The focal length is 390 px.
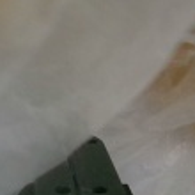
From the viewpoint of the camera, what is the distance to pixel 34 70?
0.529ft

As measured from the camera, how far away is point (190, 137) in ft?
0.565

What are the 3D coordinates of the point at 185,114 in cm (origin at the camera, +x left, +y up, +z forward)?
(-3.6, -0.8, 17.1)

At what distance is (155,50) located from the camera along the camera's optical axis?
0.170 metres

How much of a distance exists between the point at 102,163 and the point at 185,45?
9.3cm

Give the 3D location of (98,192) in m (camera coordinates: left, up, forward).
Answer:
(0.000, -0.021, 0.083)

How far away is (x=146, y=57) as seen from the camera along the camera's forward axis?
17.0 cm

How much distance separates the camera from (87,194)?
0.262ft

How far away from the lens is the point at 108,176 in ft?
0.293

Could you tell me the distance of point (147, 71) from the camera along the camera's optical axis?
16.9 cm

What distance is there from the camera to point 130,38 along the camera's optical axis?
0.170 m

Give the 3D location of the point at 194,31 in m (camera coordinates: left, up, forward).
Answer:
(-0.039, 0.027, 0.173)

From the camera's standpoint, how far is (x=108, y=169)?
0.305 feet
